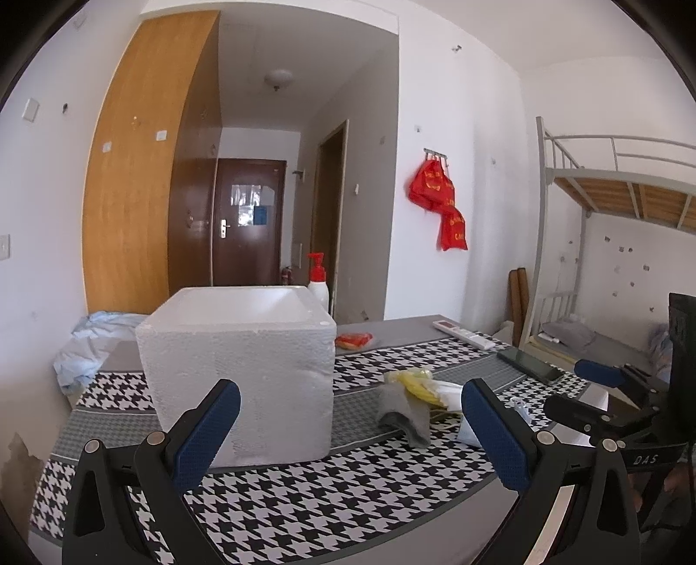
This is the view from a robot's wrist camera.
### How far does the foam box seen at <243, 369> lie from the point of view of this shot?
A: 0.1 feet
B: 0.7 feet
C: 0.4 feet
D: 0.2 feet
B: 0.7 feet

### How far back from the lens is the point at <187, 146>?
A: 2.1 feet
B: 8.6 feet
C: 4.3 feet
C: 4.3 feet

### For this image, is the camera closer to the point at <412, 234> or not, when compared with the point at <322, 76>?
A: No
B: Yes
B: Yes

